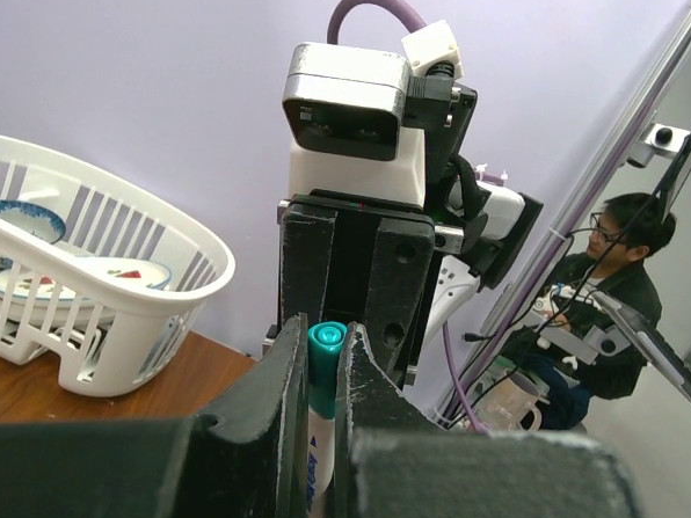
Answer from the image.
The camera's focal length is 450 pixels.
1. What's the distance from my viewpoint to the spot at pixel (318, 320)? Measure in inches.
I'd estimate 7.1 in.
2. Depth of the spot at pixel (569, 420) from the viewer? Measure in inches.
It's about 52.4 in away.
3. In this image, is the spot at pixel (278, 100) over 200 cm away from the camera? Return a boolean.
false
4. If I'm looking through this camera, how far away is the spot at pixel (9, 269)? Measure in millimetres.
The camera is 466 mm from the spot at pixel (9, 269).
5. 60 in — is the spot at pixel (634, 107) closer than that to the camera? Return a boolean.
true
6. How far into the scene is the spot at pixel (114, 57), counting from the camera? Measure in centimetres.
Maybe 69.3 cm.
